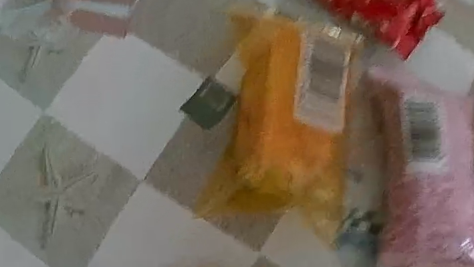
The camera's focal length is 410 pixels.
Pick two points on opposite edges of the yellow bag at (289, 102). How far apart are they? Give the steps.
Actual size ~ 8.7 cm
Edge pixels: (271, 213), (303, 22)
Apparent size = sqrt((303 - 271)**2 + (213 - 22)**2) = 194 px
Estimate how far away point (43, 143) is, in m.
0.183
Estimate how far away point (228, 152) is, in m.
0.202
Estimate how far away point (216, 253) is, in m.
0.190
